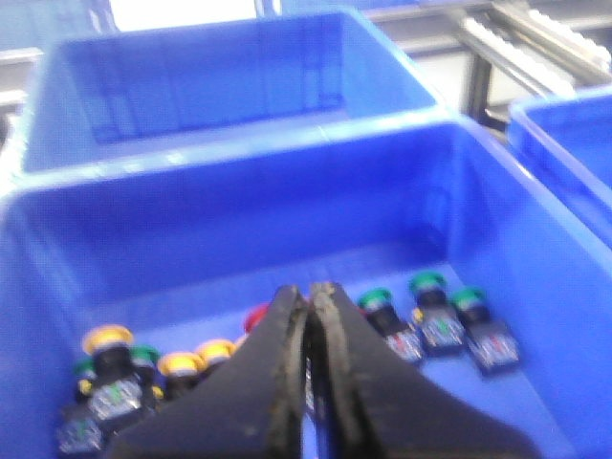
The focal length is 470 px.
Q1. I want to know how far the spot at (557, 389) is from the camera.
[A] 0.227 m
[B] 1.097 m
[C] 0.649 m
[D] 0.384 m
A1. [D]

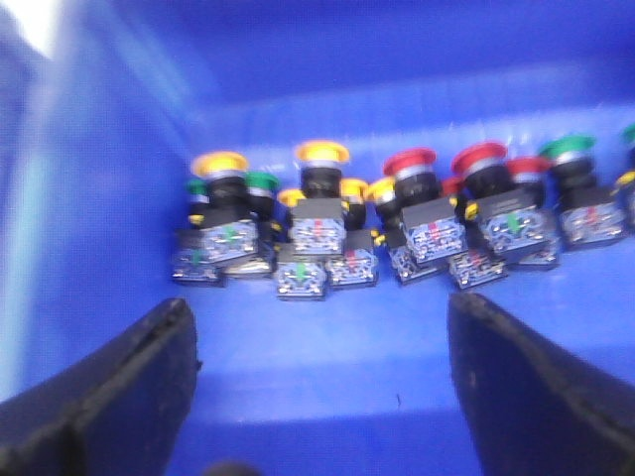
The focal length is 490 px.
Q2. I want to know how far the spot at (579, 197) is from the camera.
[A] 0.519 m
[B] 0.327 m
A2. [B]

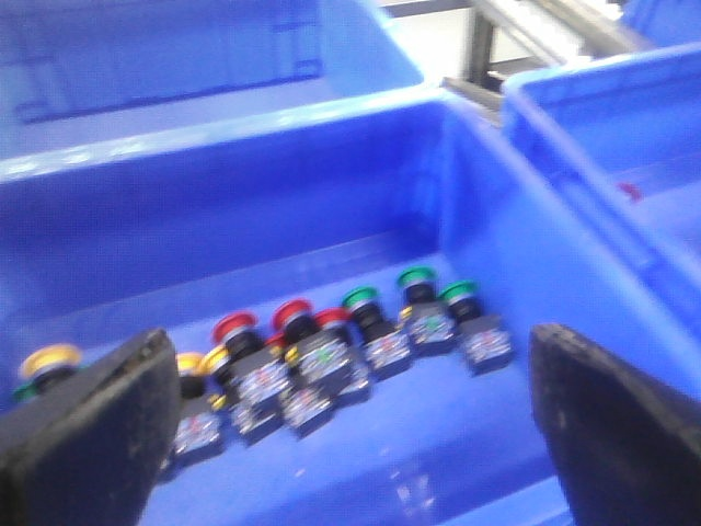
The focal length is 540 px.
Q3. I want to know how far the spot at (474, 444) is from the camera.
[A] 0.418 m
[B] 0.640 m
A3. [A]

